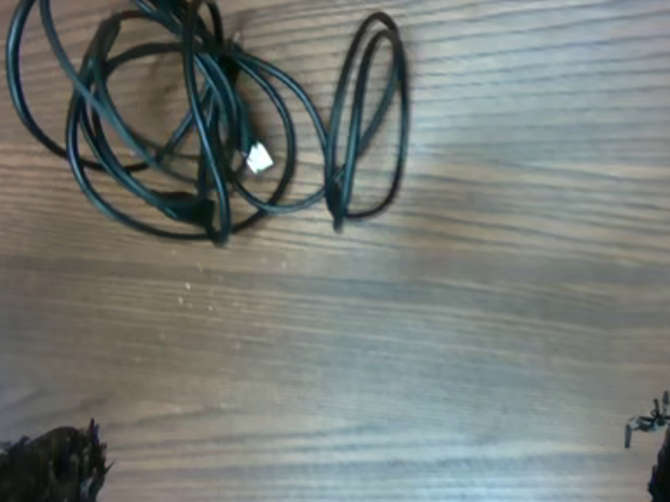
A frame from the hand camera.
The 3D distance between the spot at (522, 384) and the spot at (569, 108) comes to 15.8 cm.
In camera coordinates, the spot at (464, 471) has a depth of 33.9 cm.
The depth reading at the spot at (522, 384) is 32.3 cm.
